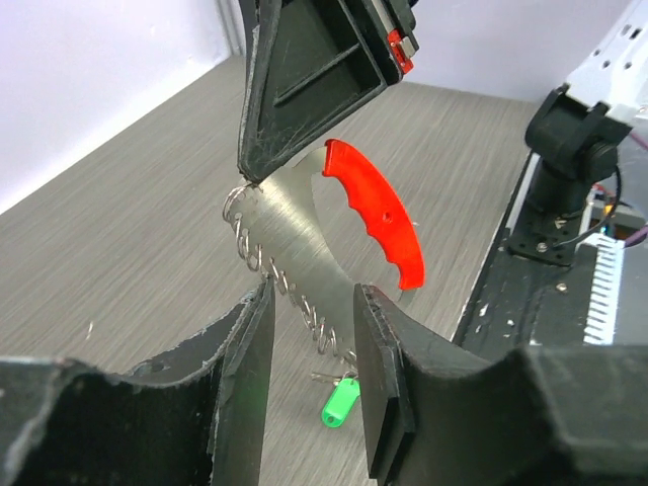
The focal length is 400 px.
(1) How far away along the pointing direction is the green key from the gripper fingertips? (Unit: centimeters) Tell me briefly.
Solution: Approximately 3.8cm.
(2) The green key, left or right of the fingertips, and how much? (Unit: centimeters) Tell me briefly.
Solution: Just about 1.6cm to the right.
